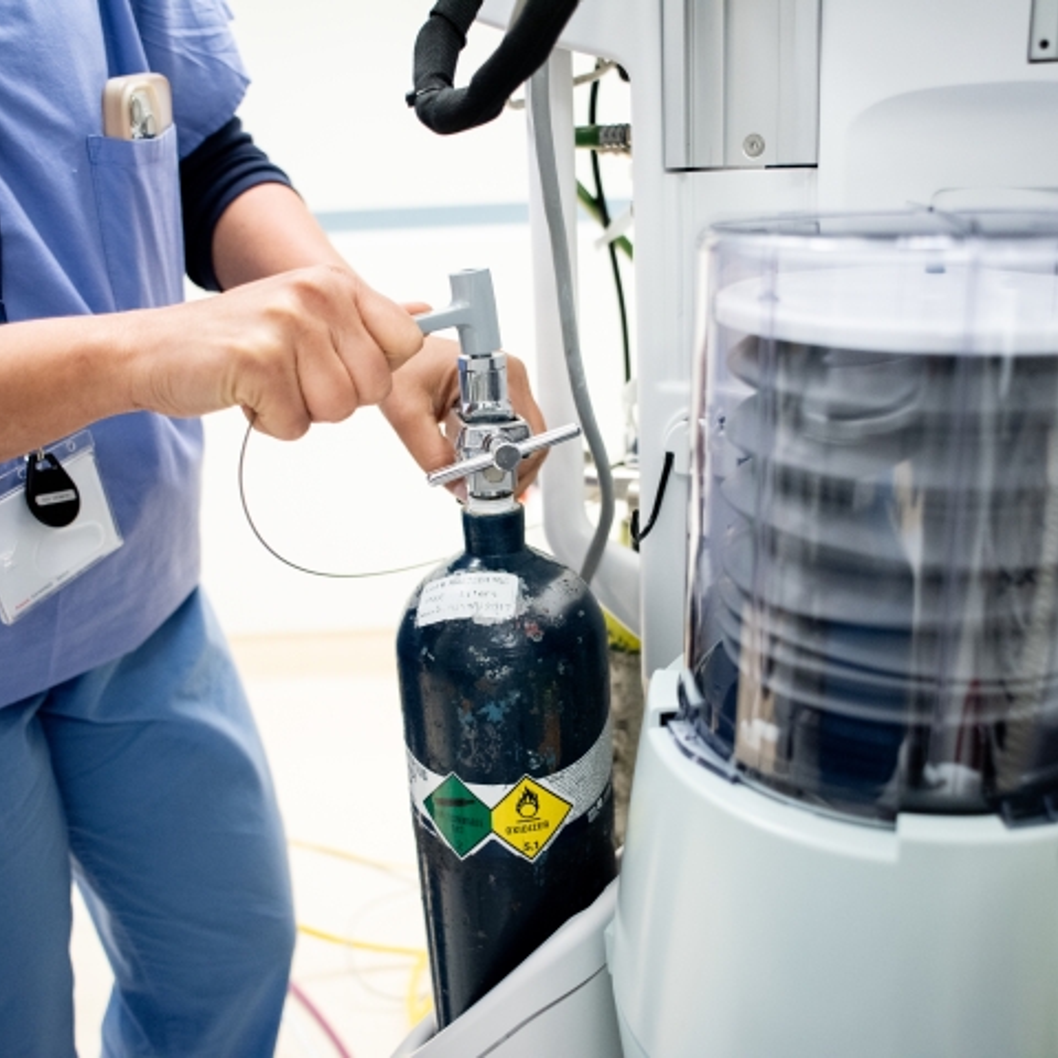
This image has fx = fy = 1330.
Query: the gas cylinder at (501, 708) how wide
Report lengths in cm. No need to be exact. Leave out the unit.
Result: 11
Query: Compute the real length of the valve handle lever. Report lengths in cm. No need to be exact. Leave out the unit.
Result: 8
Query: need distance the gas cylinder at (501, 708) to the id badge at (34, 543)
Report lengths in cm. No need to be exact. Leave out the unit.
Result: 30
